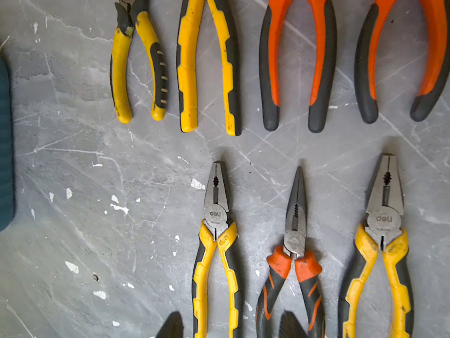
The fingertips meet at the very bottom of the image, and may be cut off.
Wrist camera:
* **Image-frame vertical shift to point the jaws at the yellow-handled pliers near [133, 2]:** up
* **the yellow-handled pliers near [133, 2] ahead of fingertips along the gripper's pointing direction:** 20.4 cm
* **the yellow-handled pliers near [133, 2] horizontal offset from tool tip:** left 8.1 cm
